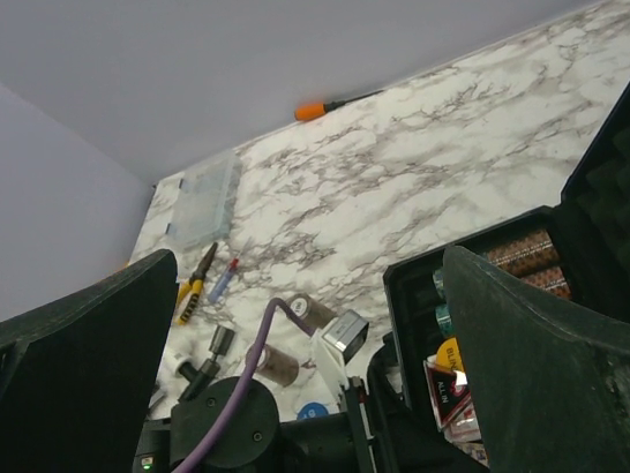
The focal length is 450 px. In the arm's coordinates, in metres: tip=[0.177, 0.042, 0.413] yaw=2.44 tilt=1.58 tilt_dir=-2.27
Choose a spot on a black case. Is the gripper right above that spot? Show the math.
Black case: pixel (619, 227)
Going straight down, the gripper lands at: (553, 462)
Gap right in the picture ≈ 0.125 m
Gap up in the picture ≈ 0.168 m
Picture right, in the arm's axes = (cos(yaw), sin(yaw)) = (cos(2.44), sin(2.44)) = (-0.764, 0.645)
Picture up, in the arm's axes = (-sin(yaw), cos(yaw)) = (-0.645, -0.764)
Move = gap right × picture right + gap up × picture up = 0.125 × (-0.764, 0.645) + 0.168 × (-0.645, -0.764) = (-0.204, -0.048) m
New position = tip + move = (0.177, 0.042) + (-0.204, -0.048) = (-0.027, -0.006) m
Length of the move = √((-0.204)² + (-0.048)²) = 0.210 m
Lined up (within 0.02 m)? 0.210 ≥ 0.02, so no
